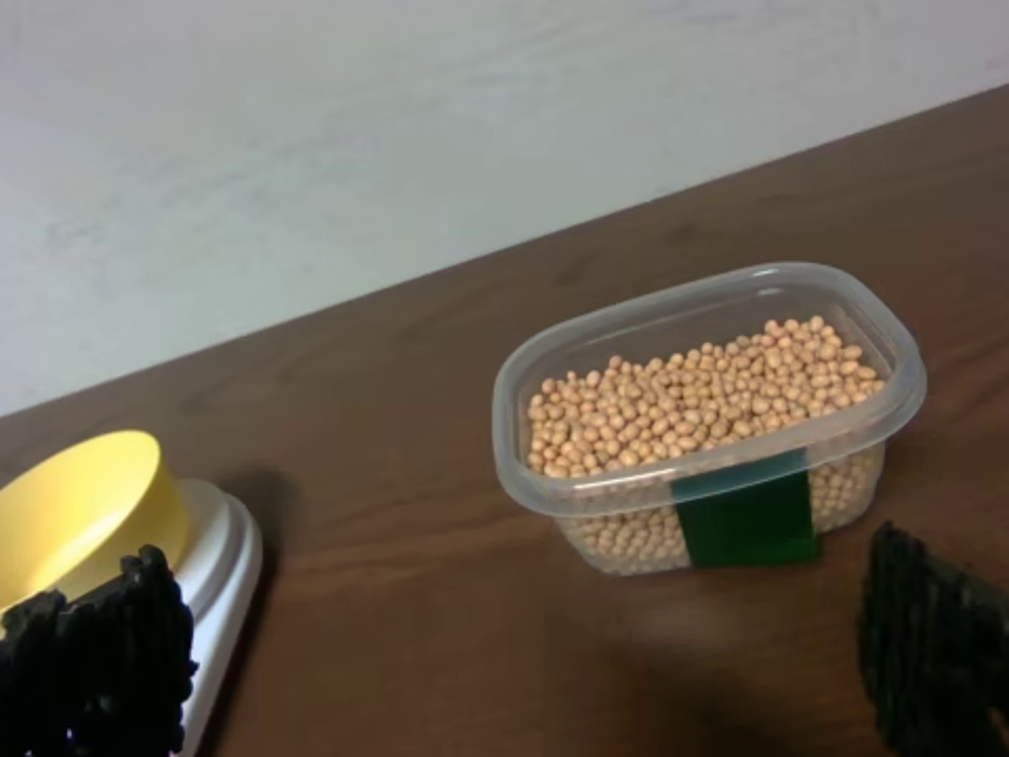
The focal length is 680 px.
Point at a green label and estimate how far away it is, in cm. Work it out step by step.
Position in the image: (747, 524)
Edge pixels: (684, 532), (811, 503)
Apparent size = √((811 - 684)² + (532 - 503)²) = 130 px
Actual size ≈ 4.6 cm
Depth = focal length × actual size / apparent size = 680 × 4.6 / 130 = 24.1 cm
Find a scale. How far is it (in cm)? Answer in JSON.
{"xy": [217, 568], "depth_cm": 33.3}
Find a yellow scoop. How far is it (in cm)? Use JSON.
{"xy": [91, 505], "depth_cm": 36.7}
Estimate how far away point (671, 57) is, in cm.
53.5
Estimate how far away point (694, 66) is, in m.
0.54
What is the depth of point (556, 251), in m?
0.57
